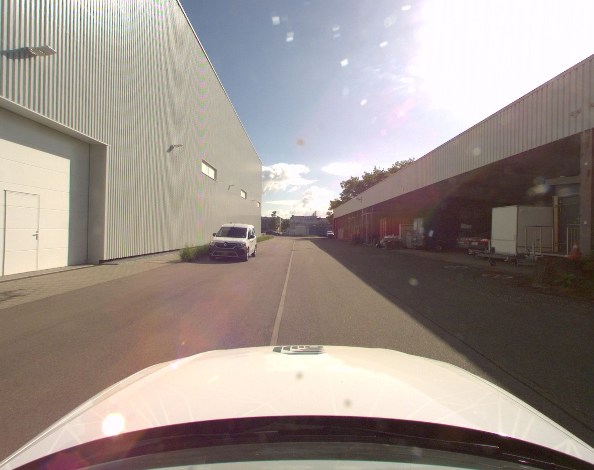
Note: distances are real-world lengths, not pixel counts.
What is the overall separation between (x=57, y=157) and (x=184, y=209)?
31.5 feet

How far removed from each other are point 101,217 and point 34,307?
22.0 feet

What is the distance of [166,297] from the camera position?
671cm

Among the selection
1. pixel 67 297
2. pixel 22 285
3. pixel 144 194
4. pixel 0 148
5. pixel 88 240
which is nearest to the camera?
pixel 67 297

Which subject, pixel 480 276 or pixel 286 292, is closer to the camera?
pixel 286 292

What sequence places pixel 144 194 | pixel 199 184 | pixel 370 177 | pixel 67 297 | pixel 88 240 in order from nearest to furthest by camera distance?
pixel 67 297 → pixel 88 240 → pixel 144 194 → pixel 199 184 → pixel 370 177

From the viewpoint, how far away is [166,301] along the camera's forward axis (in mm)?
6271

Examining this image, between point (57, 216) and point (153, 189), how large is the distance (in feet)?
18.0

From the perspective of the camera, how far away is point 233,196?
33762mm

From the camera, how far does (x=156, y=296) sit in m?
6.68

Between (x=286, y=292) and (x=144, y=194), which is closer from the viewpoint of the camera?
(x=286, y=292)

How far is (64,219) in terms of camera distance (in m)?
10.2

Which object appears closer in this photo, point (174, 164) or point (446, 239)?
point (174, 164)

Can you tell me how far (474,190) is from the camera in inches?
1035

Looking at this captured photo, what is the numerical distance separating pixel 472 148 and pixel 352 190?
52148 mm

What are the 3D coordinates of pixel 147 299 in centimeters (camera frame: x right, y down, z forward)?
(-309, 131, 635)

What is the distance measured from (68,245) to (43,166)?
8.74 ft

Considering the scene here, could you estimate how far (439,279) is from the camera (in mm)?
9181

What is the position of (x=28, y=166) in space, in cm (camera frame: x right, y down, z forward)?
(-779, -197, 880)

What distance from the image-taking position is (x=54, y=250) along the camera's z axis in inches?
388

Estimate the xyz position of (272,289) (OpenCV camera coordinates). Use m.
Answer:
(-0.65, 1.42, 8.17)

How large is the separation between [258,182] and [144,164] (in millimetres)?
41075

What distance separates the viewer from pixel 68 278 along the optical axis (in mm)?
8333
